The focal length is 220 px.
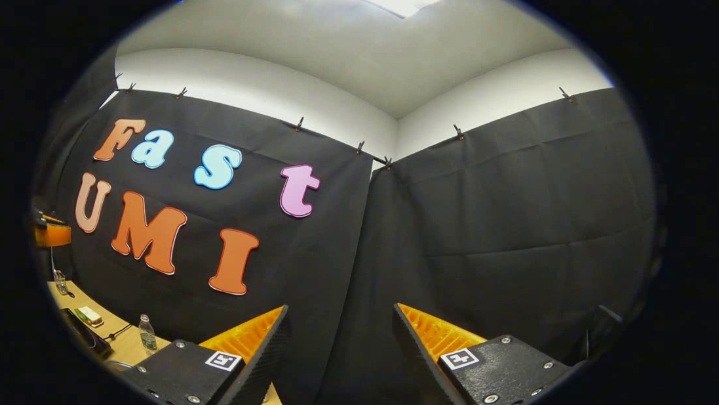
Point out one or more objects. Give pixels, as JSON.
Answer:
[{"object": "small bottle", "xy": [147, 333]}]

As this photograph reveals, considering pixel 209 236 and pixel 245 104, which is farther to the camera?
pixel 245 104

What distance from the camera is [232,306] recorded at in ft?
2.238

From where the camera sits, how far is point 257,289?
74.8cm

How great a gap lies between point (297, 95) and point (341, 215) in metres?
1.872

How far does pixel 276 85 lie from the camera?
1.936 m

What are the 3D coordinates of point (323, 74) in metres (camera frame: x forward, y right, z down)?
(2.185, -0.370, -1.790)

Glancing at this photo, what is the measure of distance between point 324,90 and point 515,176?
236.7cm

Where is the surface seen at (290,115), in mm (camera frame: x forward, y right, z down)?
(1970, -661, -1025)

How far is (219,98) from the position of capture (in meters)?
1.563

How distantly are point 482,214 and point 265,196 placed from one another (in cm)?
82.4

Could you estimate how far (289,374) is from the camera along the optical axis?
65.0 cm

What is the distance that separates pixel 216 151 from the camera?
76.7 centimetres

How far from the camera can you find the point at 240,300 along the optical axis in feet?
2.318

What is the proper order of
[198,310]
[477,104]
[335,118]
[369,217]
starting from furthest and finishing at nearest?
[335,118] > [477,104] > [369,217] > [198,310]

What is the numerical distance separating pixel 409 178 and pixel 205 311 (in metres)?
1.113

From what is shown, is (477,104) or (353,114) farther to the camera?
(353,114)

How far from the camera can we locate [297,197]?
2.968ft
